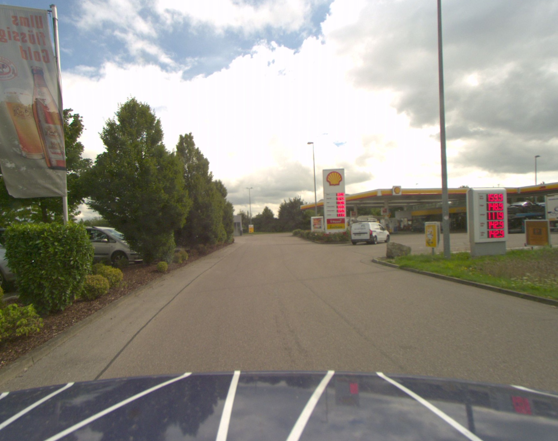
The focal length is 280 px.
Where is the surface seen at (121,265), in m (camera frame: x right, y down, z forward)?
(-5.75, 1.64, 9.30)

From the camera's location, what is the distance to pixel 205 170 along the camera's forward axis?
15.8 metres

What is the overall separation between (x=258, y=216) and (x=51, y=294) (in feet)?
247

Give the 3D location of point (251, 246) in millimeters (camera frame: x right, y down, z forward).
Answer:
(-2498, 2212, 22991)

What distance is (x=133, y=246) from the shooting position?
874 centimetres

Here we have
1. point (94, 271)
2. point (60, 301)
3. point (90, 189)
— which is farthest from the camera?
point (90, 189)

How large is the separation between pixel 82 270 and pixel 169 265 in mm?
6068

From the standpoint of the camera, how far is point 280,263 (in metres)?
12.2

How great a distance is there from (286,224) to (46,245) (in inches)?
2954

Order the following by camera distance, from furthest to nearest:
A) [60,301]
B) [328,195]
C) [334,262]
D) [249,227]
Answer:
1. [249,227]
2. [328,195]
3. [334,262]
4. [60,301]

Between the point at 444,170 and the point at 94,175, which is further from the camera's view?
the point at 444,170

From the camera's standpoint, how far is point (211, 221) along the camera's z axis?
1430 centimetres

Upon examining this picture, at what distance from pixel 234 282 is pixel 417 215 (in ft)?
230

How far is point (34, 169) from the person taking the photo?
5292 millimetres

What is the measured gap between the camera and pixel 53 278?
12.7 feet

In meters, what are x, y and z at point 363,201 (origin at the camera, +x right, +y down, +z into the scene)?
(13.07, -3.00, 47.36)

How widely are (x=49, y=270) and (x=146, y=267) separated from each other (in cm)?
575

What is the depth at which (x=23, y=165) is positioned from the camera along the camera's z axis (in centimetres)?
517

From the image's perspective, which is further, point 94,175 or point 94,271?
point 94,175

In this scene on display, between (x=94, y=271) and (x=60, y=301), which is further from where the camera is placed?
(x=94, y=271)

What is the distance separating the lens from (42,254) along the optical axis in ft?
12.1

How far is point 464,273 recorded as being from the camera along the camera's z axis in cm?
864

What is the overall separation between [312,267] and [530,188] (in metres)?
44.9
